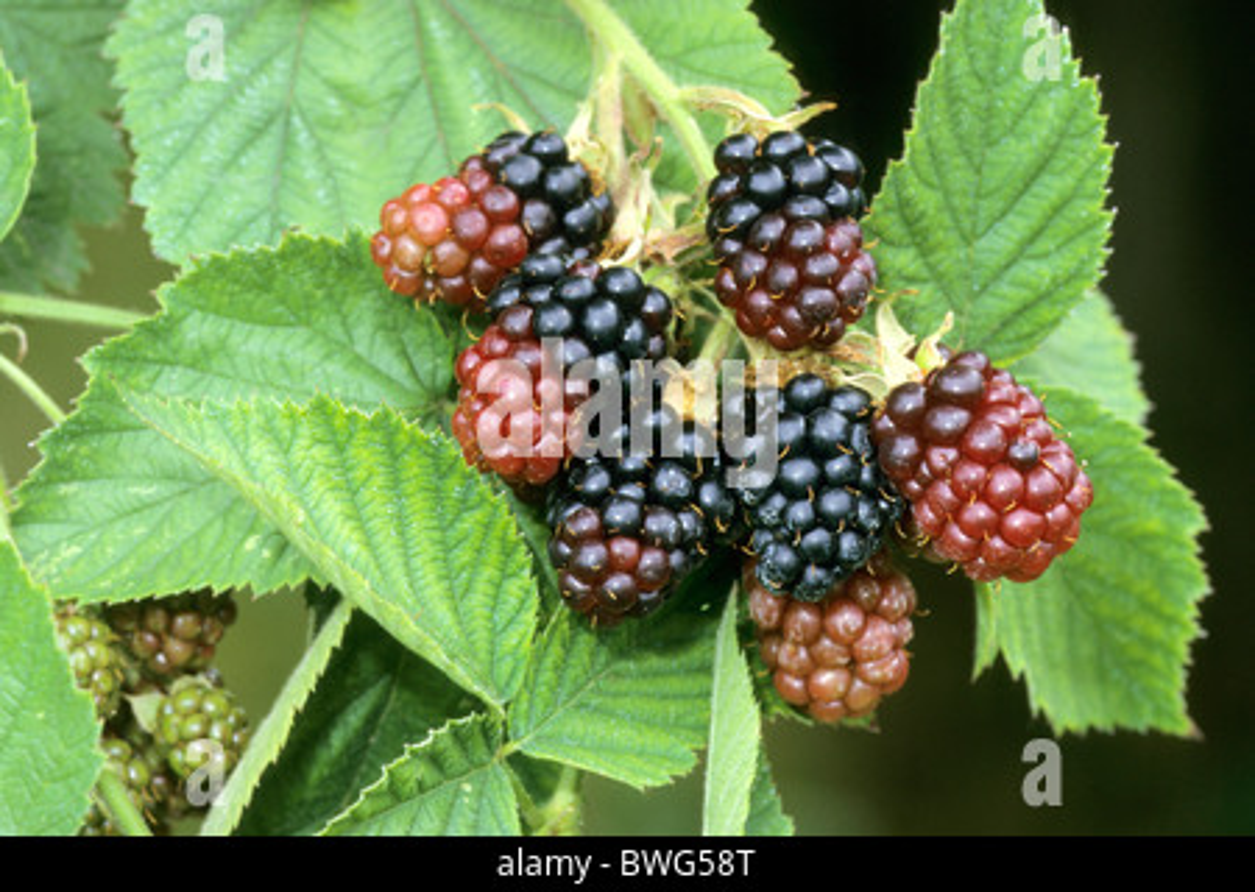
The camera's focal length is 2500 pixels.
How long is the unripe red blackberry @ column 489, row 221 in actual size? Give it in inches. 0.9
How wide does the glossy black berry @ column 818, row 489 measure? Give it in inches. 0.6
